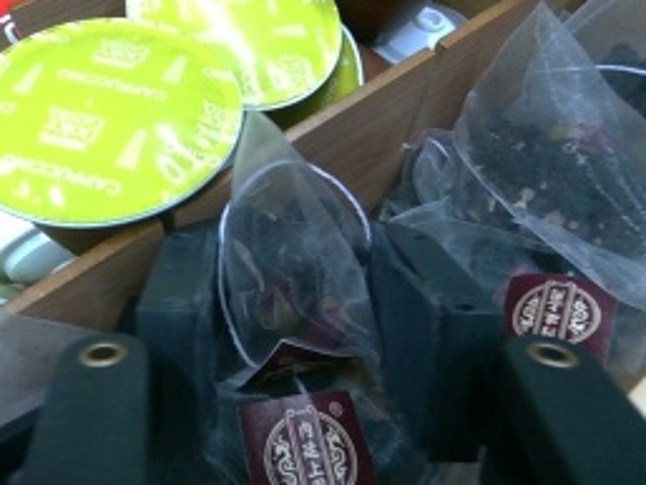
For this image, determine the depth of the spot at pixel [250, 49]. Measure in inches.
5.0 inches
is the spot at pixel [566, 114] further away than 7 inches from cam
No
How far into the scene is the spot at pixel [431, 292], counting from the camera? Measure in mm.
74 millimeters
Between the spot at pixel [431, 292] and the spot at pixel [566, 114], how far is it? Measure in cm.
6.1 centimeters
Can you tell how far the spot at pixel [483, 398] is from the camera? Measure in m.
0.071 meters
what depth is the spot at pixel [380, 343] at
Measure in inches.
3.4 inches
